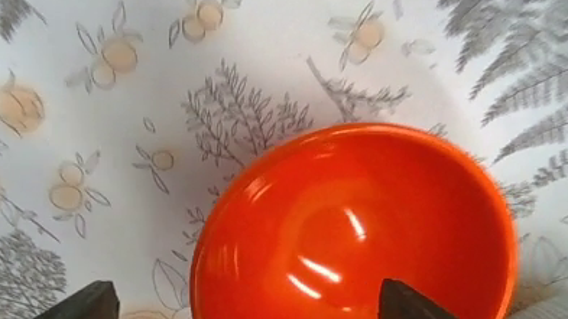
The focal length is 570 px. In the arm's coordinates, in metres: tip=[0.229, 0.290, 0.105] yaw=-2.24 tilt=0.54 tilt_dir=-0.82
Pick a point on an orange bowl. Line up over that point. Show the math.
Orange bowl: at (353, 207)
Spot straight below the gripper: (236, 233)
Offset right in the image ≈ 0.044 m
Offset up in the image ≈ 0.002 m
Image right, in the arm's axes = (cos(yaw), sin(yaw)) = (cos(-2.24), sin(-2.24)) = (-0.620, -0.784)
Image up, in the arm's axes = (-sin(yaw), cos(yaw)) = (0.784, -0.620)
Move = offset right × image right + offset up × image up = 0.044 × (-0.620, -0.784) + 0.002 × (0.784, -0.620) = (-0.026, -0.036) m
Goal = tip + move = (0.229, 0.290) + (-0.026, -0.036) = (0.203, 0.254) m
Length of the move = √((-0.026)² + (-0.036)²) = 0.044 m
Lined up before moving (within 0.02 m)? 0.044 ≥ 0.02, so no
